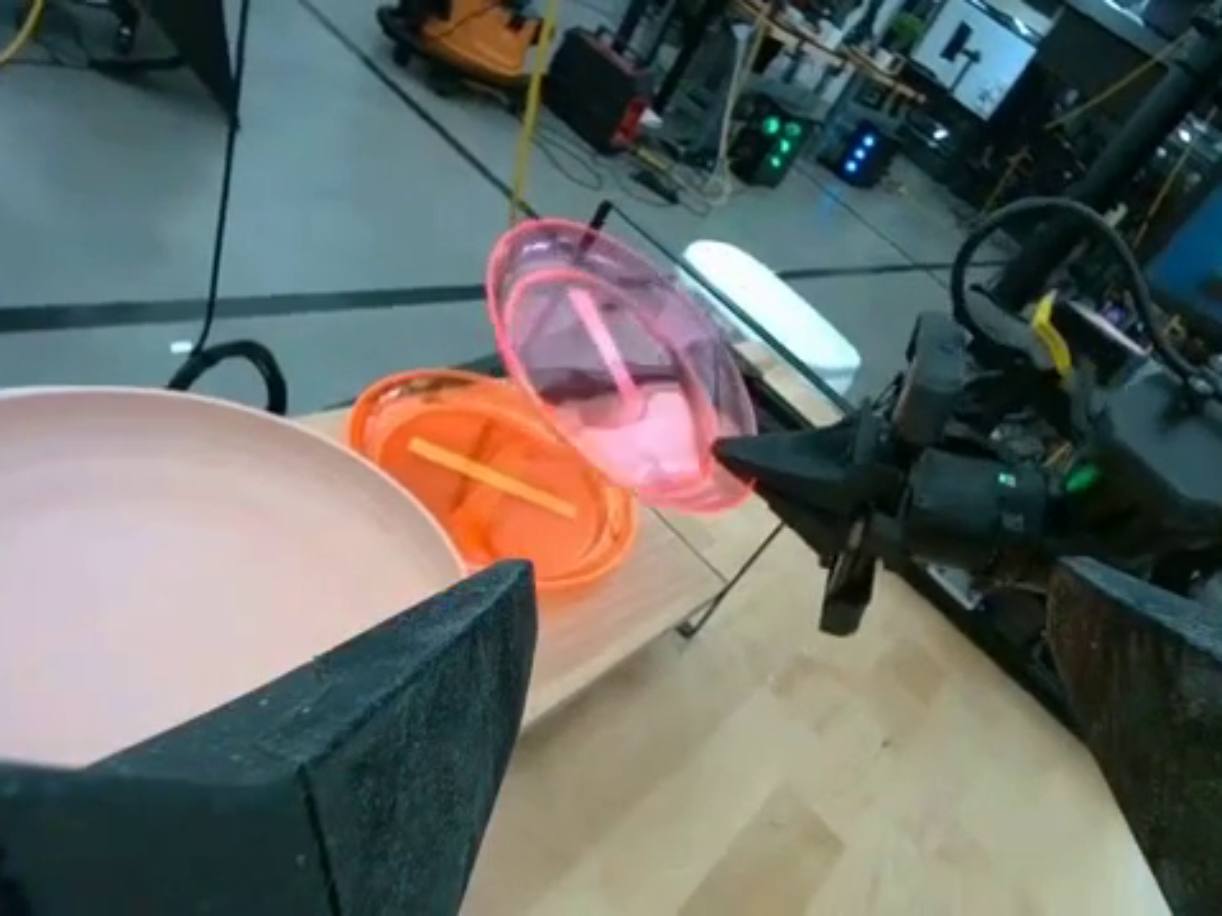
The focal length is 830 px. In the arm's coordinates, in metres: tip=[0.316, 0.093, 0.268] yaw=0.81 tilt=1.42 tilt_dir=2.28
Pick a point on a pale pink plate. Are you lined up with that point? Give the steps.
Pale pink plate: pixel (136, 572)
Where the gripper would land if it went straight down: below the picture
Gap right in the picture ≈ -0.129 m
Gap up in the picture ≈ 0.135 m
Picture right, in the arm's axes = (cos(yaw), sin(yaw)) = (cos(0.81), sin(0.81)) = (0.689, 0.724)
Picture up, in the arm's axes = (-sin(yaw), cos(yaw)) = (-0.724, 0.689)
Move = gap right × picture right + gap up × picture up = -0.129 × (0.689, 0.724) + 0.135 × (-0.724, 0.689) = (-0.187, 0.000) m
New position = tip + move = (0.316, 0.093) + (-0.187, 0.000) = (0.129, 0.093) m
Length of the move = √((-0.187)² + 0.000²) = 0.187 m
Lined up (within 0.02 m)? 0.187 ≥ 0.02, so no
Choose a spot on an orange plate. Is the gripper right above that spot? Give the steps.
Orange plate: pixel (496, 483)
Where the gripper would land if it went straight down: below the picture
Gap right in the picture ≈ -0.032 m
Gap up in the picture ≈ 0.290 m
Picture right, in the arm's axes = (cos(yaw), sin(yaw)) = (cos(0.81), sin(0.81)) = (0.689, 0.724)
Picture up, in the arm's axes = (-sin(yaw), cos(yaw)) = (-0.724, 0.689)
Move = gap right × picture right + gap up × picture up = -0.032 × (0.689, 0.724) + 0.290 × (-0.724, 0.689) = (-0.232, 0.177) m
New position = tip + move = (0.316, 0.093) + (-0.232, 0.177) = (0.084, 0.270) m
Length of the move = √((-0.232)² + 0.177²) = 0.292 m
Lined up (within 0.02 m)? 0.292 ≥ 0.02, so no
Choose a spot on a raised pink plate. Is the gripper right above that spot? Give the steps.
Raised pink plate: pixel (621, 358)
Where the gripper would land if it went straight down: below the picture
Gap right in the picture ≈ -0.009 m
Gap up in the picture ≈ 0.273 m
Picture right, in the arm's axes = (cos(yaw), sin(yaw)) = (cos(0.81), sin(0.81)) = (0.689, 0.724)
Picture up, in the arm's axes = (-sin(yaw), cos(yaw)) = (-0.724, 0.689)
Move = gap right × picture right + gap up × picture up = -0.009 × (0.689, 0.724) + 0.273 × (-0.724, 0.689) = (-0.204, 0.182) m
New position = tip + move = (0.316, 0.093) + (-0.204, 0.182) = (0.112, 0.275) m
Length of the move = √((-0.204)² + 0.182²) = 0.273 m
Lined up (within 0.02 m)? 0.273 ≥ 0.02, so no
